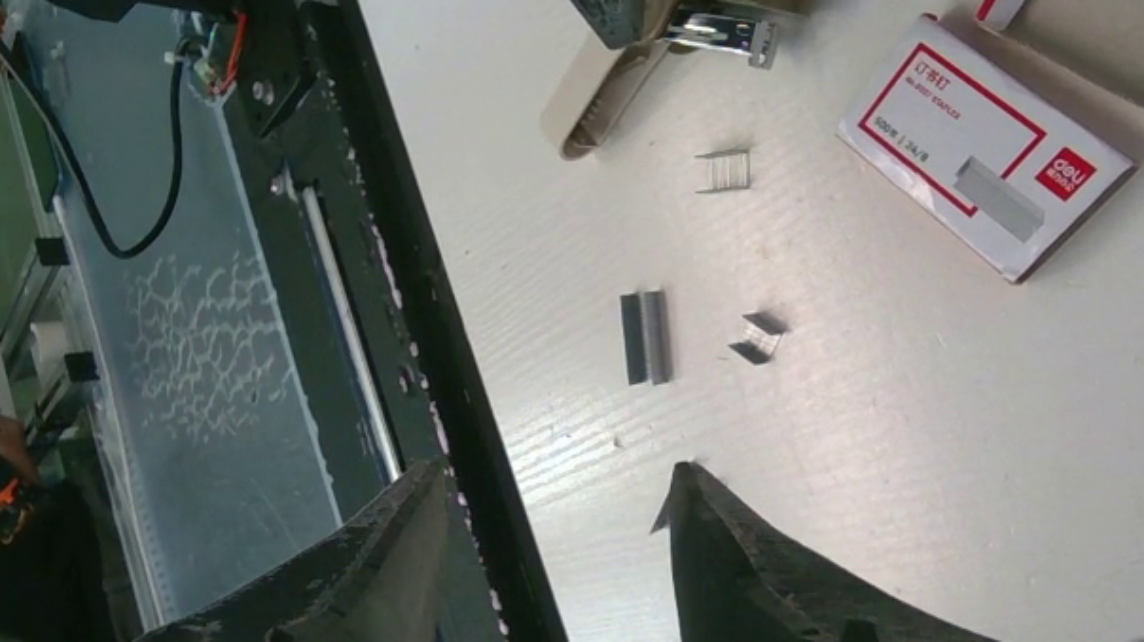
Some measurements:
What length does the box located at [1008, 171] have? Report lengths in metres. The physical length of the box located at [1008, 171] comes to roughly 0.067 m.
